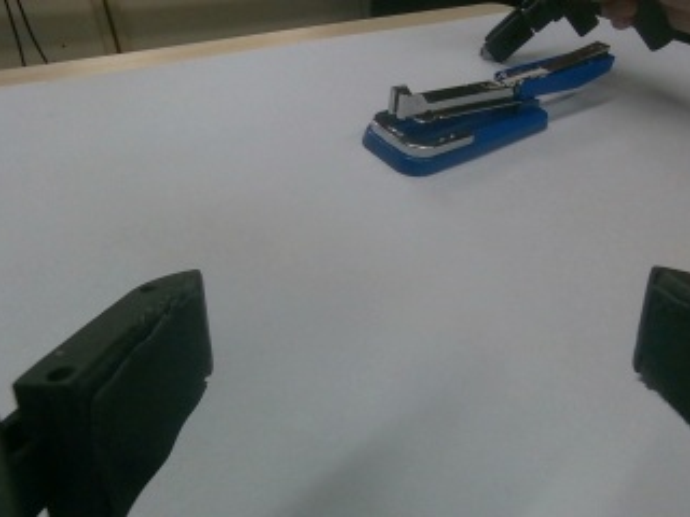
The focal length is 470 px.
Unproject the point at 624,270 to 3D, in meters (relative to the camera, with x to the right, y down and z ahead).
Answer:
(0.136, 0.006, 0.218)

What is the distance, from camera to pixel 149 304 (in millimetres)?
77

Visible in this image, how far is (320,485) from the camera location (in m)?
0.142

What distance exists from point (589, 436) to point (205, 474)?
126 mm

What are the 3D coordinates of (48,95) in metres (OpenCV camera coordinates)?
(-0.198, -0.109, 0.326)

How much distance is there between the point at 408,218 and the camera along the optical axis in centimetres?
24.1

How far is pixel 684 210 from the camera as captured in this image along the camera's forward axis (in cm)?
25.8

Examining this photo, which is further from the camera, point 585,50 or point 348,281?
point 585,50

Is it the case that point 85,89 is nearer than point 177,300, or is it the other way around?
point 177,300

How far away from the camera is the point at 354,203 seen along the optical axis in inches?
9.80

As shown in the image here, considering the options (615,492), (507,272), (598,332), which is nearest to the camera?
(615,492)

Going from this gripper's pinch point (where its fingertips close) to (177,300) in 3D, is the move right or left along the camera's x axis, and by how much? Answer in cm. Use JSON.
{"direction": "left", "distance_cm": 4.5}

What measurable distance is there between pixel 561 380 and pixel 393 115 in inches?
7.15

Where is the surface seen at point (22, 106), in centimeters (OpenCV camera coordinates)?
(-20.6, -9.8, 31.3)

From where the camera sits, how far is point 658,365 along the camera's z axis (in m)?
0.081

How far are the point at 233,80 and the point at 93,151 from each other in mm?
127

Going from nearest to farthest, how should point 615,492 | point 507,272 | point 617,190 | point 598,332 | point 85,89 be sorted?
point 615,492 < point 598,332 < point 507,272 < point 617,190 < point 85,89

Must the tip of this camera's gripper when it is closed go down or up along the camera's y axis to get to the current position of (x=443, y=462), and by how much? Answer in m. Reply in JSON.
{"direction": "down", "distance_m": 0.058}

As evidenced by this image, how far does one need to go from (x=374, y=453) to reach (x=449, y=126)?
0.205 m

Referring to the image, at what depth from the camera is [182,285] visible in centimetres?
8.4

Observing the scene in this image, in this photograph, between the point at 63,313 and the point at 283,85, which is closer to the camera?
the point at 63,313

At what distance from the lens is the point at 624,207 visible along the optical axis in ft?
0.842

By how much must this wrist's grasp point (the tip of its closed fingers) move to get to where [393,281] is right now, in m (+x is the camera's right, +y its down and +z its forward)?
(0.005, 0.002, 0.094)

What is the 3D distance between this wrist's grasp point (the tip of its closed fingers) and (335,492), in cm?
7.1

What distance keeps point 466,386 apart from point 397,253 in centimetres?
7.5

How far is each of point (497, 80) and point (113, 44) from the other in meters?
1.341

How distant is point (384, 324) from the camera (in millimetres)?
189
